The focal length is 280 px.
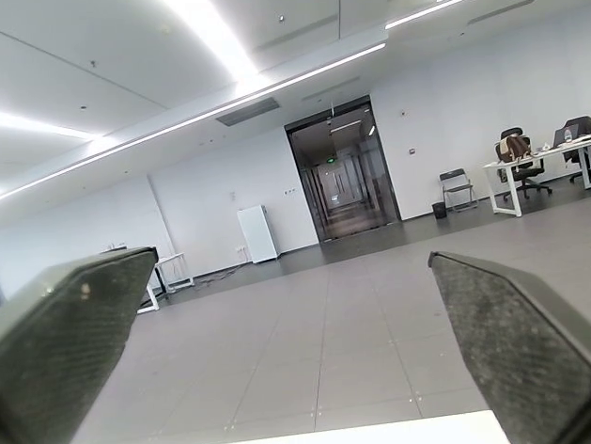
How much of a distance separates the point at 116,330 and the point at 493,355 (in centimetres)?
9.4

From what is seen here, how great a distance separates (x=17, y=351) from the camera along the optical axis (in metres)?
0.046

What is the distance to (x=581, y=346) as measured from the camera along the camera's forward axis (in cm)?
4.4

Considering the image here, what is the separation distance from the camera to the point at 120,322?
0.076m

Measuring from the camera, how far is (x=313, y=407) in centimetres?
130.8

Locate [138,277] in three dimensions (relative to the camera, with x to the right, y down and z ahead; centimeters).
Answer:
(-4.7, 1.7, 8.5)

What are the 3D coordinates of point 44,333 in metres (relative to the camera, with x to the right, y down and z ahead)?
(-0.046, 0.021, 0.051)

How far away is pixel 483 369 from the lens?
69 mm

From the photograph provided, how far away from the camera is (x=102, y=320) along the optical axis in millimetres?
68

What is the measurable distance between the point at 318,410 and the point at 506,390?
1.489 m

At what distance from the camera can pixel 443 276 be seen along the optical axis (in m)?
0.089

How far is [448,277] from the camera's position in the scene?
86mm

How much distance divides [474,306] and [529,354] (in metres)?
0.019

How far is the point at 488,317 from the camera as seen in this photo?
0.068 m

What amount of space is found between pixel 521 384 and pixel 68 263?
0.332ft

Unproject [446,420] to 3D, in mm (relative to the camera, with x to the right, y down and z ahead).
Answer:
(186, 243, 338)
